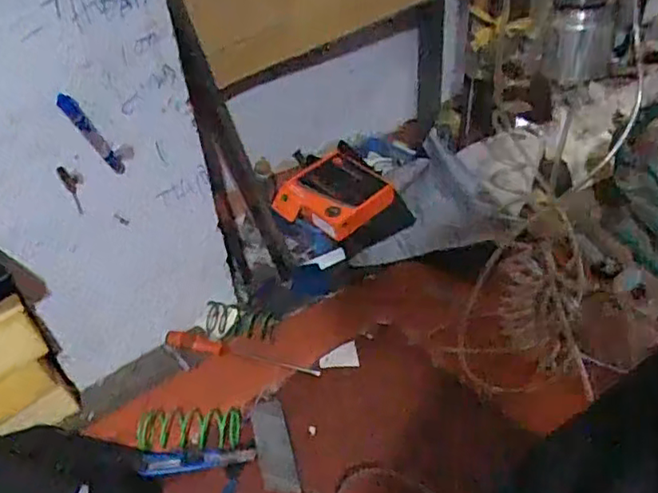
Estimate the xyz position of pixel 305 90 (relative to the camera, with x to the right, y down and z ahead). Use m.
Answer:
(-0.046, -0.306, 1.220)

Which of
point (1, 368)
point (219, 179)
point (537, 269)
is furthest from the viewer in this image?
point (219, 179)

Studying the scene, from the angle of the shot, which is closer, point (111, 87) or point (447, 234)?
point (111, 87)

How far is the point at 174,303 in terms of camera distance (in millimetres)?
1025

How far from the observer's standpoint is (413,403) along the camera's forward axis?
3.072 ft

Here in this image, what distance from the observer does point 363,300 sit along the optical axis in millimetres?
1087

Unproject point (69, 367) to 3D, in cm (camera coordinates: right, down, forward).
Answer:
(-40.5, 18.8, 95.3)

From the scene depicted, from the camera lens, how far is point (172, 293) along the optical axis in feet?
3.33

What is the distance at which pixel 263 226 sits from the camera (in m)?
1.16

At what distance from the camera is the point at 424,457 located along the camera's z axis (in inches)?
34.02

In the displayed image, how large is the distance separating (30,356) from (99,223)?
206 mm

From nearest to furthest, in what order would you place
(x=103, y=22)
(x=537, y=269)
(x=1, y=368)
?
(x=103, y=22), (x=1, y=368), (x=537, y=269)

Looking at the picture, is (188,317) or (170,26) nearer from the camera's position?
(170,26)

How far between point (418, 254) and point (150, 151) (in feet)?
1.80

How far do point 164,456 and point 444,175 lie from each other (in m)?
0.69

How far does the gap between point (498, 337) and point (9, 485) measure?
72.4 cm

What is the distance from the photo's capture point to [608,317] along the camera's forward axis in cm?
92.0

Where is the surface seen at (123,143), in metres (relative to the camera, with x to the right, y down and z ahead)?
(-0.279, -0.140, 0.834)

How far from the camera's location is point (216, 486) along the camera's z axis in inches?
33.43

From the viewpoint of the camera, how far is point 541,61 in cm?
108.1

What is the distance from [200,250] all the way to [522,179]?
0.53 meters

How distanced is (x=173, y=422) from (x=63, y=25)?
1.863 ft

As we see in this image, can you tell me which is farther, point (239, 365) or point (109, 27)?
point (239, 365)
